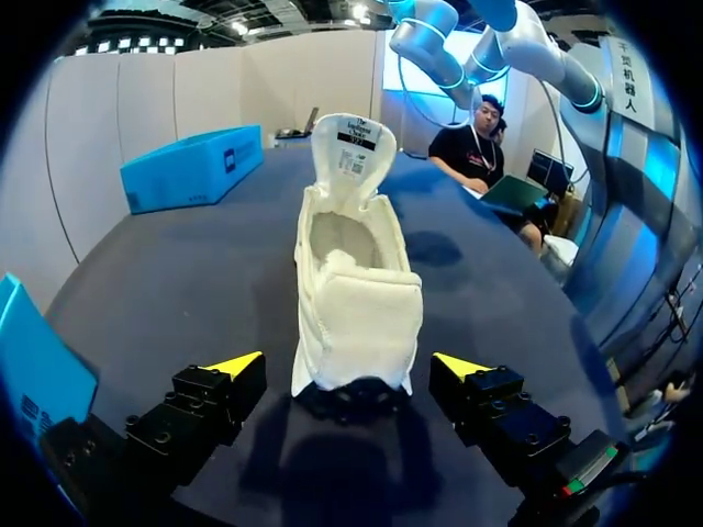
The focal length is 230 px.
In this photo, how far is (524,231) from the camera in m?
0.985

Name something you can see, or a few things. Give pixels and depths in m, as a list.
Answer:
- shoe (357, 276): 0.090 m

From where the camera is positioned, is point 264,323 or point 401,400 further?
point 264,323

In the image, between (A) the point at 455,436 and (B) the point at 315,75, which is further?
(B) the point at 315,75

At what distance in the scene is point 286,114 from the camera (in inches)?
78.86

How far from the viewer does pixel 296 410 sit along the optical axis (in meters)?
0.149

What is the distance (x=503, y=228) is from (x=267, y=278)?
463 millimetres

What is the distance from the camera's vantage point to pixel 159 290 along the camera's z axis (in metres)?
0.227

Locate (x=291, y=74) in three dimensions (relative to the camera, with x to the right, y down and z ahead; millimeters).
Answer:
(-586, -1995, 1697)

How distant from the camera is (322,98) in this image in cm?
185.0

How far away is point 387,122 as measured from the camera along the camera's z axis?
6.164 ft

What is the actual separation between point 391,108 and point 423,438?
232.3 centimetres

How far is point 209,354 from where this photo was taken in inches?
6.90

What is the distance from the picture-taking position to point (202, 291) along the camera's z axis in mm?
235

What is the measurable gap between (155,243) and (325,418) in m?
0.399

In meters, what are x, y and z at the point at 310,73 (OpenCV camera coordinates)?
(-0.386, -1.958, 1.681)

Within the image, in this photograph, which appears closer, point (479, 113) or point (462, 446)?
point (462, 446)

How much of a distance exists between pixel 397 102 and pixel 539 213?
172.5cm
